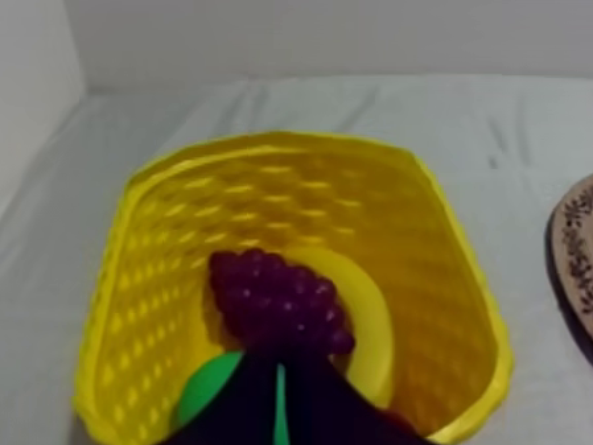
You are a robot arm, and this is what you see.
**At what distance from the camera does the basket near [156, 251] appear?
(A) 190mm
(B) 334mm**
B

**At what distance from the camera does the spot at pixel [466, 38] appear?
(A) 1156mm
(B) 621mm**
B

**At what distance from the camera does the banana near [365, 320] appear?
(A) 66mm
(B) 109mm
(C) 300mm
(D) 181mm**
C

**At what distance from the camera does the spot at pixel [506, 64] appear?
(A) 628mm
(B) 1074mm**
A

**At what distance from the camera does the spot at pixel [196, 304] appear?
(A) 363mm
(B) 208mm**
A

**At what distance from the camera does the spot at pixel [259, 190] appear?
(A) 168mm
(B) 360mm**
B

